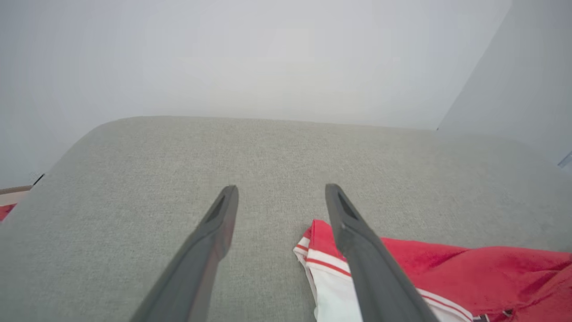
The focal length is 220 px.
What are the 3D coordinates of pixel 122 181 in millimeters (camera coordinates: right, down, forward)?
(-225, 37, 295)

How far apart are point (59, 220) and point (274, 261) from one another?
25.7 centimetres

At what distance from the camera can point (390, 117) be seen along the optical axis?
2.402 feet

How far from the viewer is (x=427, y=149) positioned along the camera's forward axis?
0.387 metres

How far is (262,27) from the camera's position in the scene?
0.521 meters

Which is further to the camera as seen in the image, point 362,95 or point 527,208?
point 362,95

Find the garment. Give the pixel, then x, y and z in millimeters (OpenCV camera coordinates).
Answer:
[446,269], at (174, 123, 227)

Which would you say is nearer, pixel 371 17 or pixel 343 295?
pixel 343 295

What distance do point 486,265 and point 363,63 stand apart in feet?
1.737

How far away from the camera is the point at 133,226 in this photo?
0.244 meters

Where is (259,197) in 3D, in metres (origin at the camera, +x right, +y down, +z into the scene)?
(-0.033, 0.055, 0.285)

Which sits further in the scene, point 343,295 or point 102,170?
point 102,170

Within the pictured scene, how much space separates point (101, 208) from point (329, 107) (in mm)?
597

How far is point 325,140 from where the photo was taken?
390 mm

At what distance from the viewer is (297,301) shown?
0.664 ft

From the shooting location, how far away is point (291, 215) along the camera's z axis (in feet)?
0.875

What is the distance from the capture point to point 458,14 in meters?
0.539

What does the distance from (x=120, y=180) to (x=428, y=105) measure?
2.782ft
